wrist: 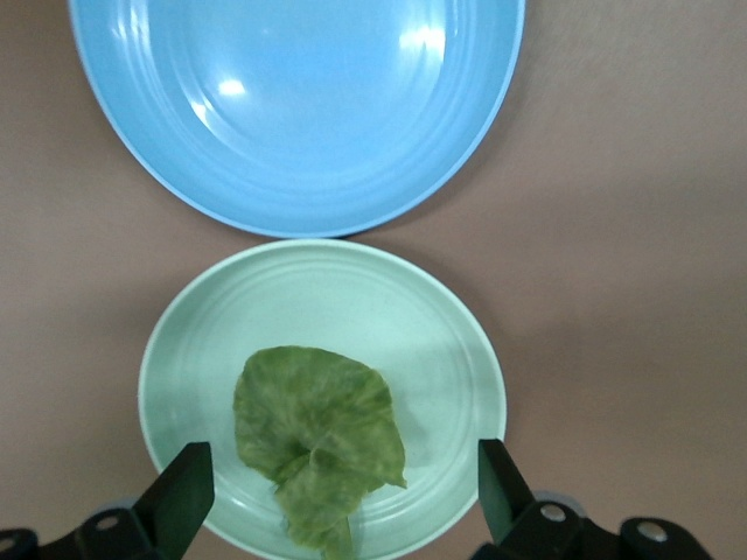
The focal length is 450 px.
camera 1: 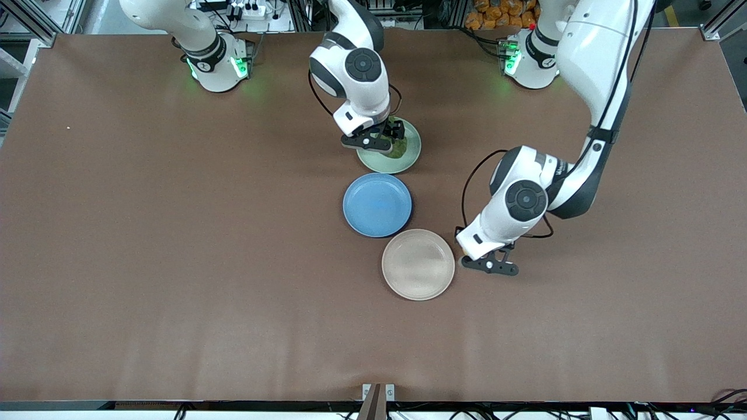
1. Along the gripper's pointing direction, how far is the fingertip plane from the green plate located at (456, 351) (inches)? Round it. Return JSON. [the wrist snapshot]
{"estimate_in": 3}
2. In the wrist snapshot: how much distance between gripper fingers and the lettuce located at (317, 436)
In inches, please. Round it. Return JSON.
{"estimate_in": 3}
